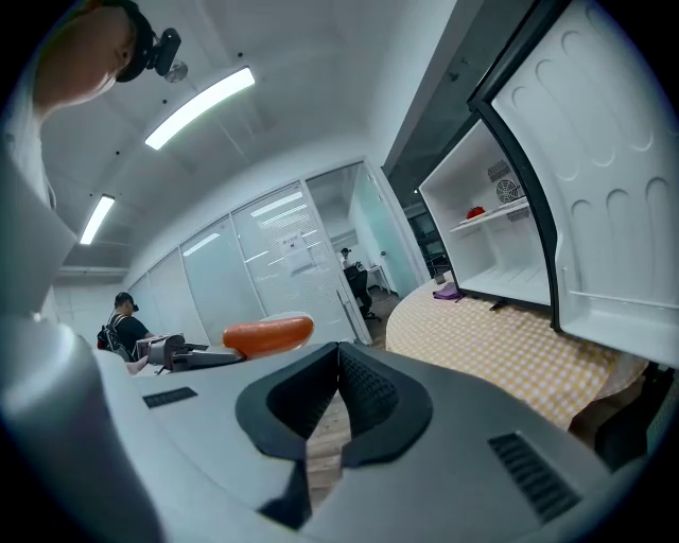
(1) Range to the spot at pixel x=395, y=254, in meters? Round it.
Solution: 2.2 meters
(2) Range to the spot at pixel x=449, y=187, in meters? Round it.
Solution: 0.5 meters
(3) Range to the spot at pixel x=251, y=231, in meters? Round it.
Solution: 1.7 meters
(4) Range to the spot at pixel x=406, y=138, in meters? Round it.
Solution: 1.3 meters
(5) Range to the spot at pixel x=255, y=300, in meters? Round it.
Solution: 1.7 meters
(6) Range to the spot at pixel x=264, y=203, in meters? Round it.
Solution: 1.7 meters
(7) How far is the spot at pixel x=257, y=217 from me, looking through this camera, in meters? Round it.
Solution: 1.7 meters
